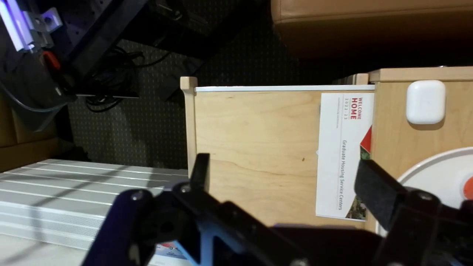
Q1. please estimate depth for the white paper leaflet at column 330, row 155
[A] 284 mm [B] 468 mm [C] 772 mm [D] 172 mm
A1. [B] 468 mm

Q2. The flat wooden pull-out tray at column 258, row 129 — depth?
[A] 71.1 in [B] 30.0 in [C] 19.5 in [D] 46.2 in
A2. [C] 19.5 in

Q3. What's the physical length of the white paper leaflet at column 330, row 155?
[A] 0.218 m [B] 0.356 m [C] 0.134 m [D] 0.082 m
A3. [A] 0.218 m

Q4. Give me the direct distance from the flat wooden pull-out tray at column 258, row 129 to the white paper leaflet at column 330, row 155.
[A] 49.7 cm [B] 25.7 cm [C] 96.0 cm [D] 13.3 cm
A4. [D] 13.3 cm

